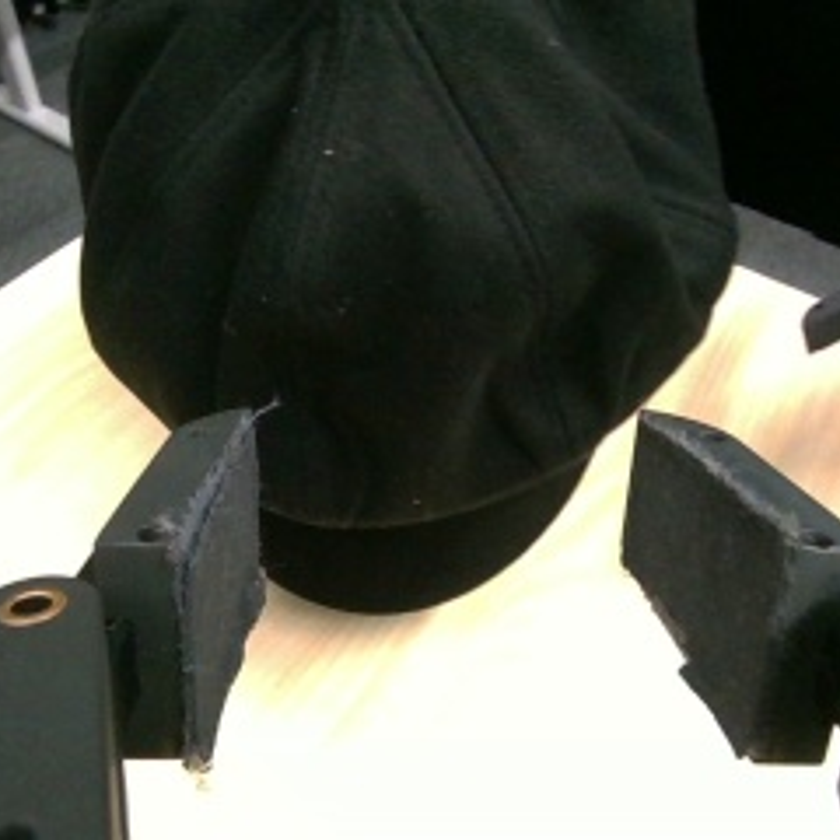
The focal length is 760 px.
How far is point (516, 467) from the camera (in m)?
0.23
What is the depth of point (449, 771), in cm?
30.3
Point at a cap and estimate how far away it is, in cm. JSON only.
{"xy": [390, 264], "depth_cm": 18.7}
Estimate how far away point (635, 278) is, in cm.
20.4
